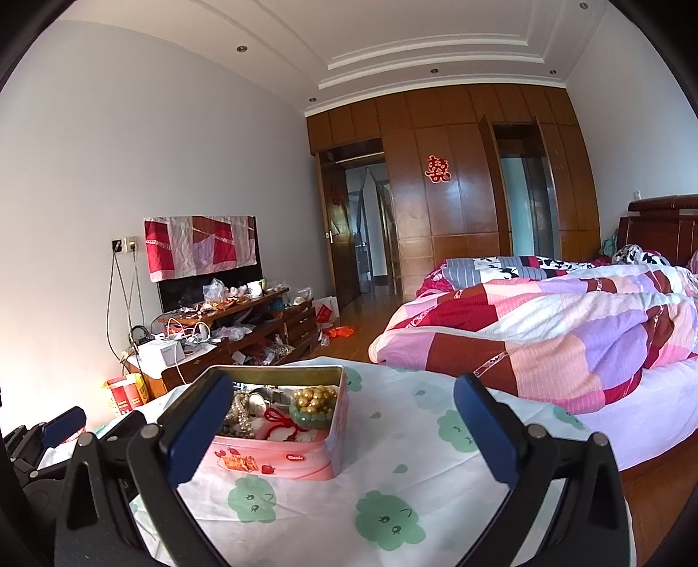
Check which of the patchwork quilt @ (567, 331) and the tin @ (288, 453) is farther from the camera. the patchwork quilt
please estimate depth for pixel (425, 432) around 0.237 metres
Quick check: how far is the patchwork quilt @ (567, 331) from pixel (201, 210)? around 2.061 metres
